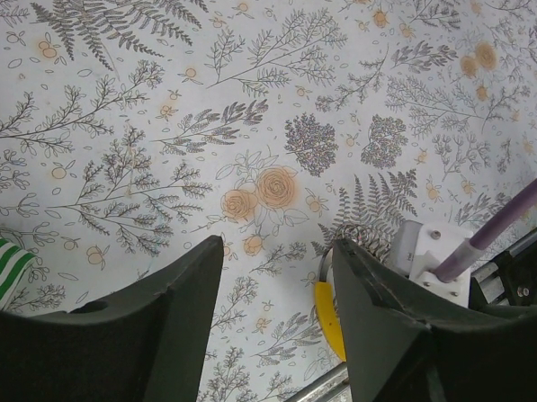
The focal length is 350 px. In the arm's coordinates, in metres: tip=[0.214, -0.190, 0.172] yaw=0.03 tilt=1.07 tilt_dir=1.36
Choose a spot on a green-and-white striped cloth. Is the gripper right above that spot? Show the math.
Green-and-white striped cloth: at (13, 261)
Spot straight below the gripper: (201, 246)
Error right in the image ≈ -0.126 m
Error up in the image ≈ -0.010 m
Image right, in the arm's axes = (cos(yaw), sin(yaw)) = (cos(0.03), sin(0.03)) = (1.000, 0.030)
Image up, in the arm's axes = (-sin(yaw), cos(yaw)) = (-0.030, 1.000)
Move = error right × image right + error up × image up = -0.126 × (1.000, 0.030) + (-0.010) × (-0.030, 1.000) = (-0.126, -0.014) m
Target = tip + move = (0.214, -0.190) + (-0.126, -0.014) = (0.088, -0.204) m
Length of the move = √((-0.126)² + (-0.014)²) = 0.127 m
Lined up (within 0.02 m)? 0.127 ≥ 0.02, so no
